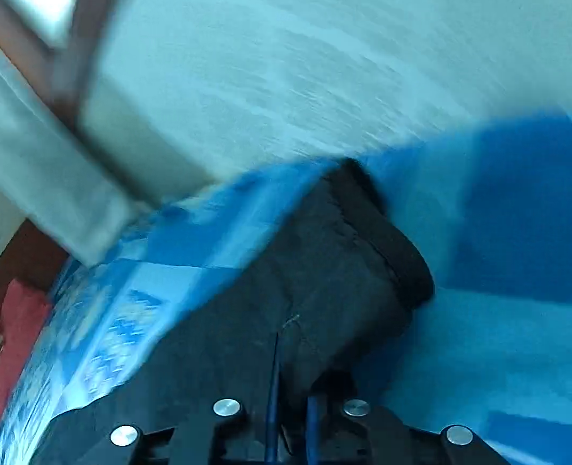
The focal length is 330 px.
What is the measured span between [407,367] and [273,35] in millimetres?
224

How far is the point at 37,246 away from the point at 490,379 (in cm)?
175.1

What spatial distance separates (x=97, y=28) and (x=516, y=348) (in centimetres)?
45.1

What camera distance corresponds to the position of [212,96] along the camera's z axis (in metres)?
0.29

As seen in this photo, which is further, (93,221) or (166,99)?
(93,221)

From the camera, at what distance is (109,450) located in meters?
0.05

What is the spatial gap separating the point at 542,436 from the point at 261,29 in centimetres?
27.3

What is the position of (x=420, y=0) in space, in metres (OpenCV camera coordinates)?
(0.071, -0.129, 0.135)

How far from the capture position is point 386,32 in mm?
164

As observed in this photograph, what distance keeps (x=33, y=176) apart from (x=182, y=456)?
0.50m

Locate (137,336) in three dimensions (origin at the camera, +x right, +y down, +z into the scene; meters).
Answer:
(-0.142, 0.096, 0.278)

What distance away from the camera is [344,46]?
187mm

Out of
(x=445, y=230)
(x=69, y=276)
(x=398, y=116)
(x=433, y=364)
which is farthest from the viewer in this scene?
(x=69, y=276)

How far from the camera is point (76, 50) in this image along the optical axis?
324 millimetres

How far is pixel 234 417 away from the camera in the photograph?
2.79 inches

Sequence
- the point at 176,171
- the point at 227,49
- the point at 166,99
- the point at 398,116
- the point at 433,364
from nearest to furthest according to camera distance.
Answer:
the point at 433,364, the point at 398,116, the point at 227,49, the point at 166,99, the point at 176,171

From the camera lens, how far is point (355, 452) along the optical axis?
62 millimetres

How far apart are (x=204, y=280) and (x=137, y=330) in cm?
10.2

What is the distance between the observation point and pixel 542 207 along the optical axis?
0.362 feet

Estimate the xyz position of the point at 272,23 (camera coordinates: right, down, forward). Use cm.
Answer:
(-1.0, -14.9, 19.9)

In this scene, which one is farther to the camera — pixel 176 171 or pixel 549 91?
pixel 176 171

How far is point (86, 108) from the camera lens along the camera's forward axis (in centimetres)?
41.0

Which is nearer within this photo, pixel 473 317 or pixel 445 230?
pixel 473 317
